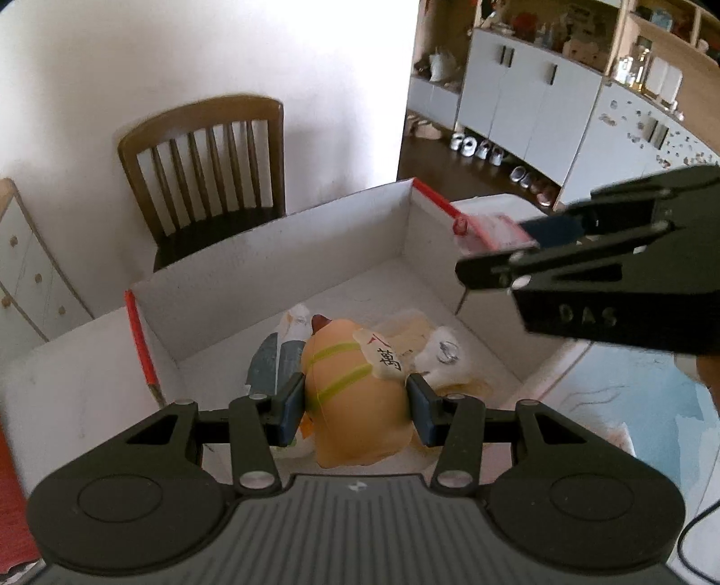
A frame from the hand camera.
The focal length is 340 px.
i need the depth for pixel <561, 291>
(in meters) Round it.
The depth is 0.08 meters.
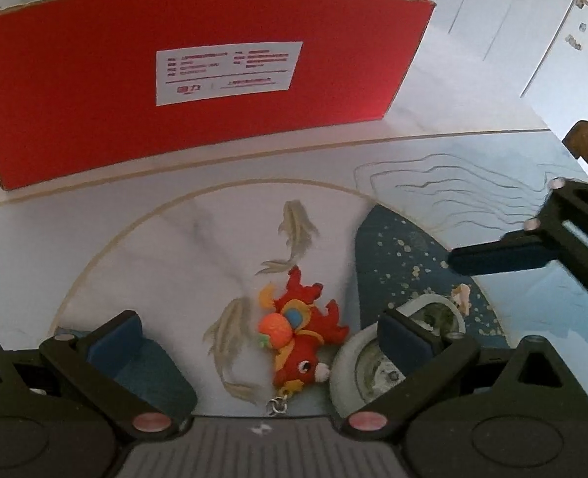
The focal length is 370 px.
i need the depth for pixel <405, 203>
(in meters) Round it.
The depth is 0.23 meters.
